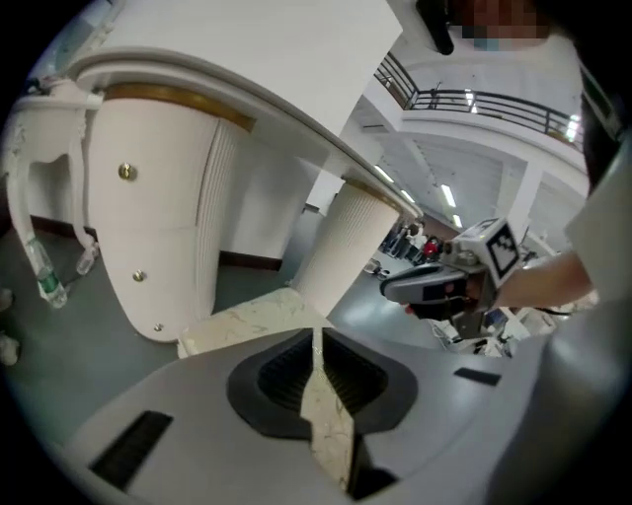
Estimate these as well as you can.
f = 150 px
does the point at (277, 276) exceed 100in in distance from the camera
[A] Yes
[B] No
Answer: B
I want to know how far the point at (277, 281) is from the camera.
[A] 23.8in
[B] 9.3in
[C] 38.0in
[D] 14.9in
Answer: C
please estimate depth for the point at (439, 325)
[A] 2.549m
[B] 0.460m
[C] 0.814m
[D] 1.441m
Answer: D
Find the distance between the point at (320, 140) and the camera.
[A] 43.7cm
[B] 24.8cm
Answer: B
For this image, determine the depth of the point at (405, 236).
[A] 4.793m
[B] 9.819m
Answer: A
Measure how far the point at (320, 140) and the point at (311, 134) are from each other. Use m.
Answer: 0.023m
